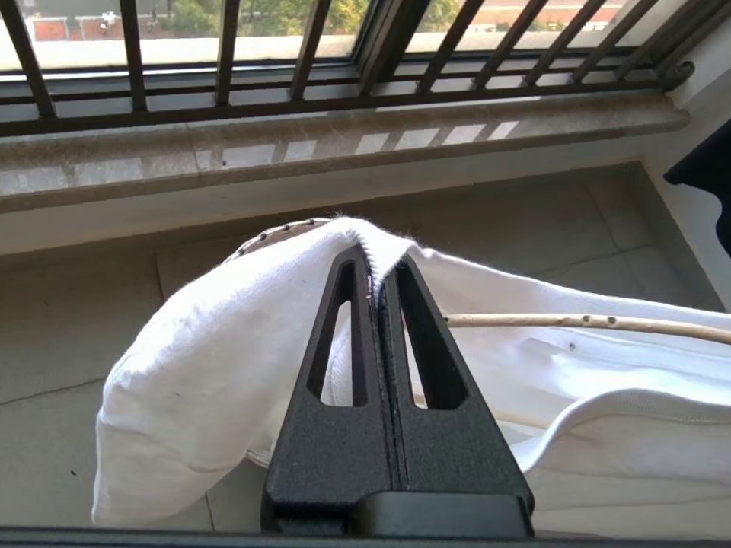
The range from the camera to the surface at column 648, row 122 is 125.7 cm.
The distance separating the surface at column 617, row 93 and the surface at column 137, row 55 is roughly 110.9 cm.
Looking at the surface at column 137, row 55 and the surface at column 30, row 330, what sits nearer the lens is the surface at column 137, row 55.
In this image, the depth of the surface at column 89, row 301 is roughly 93.8 cm.
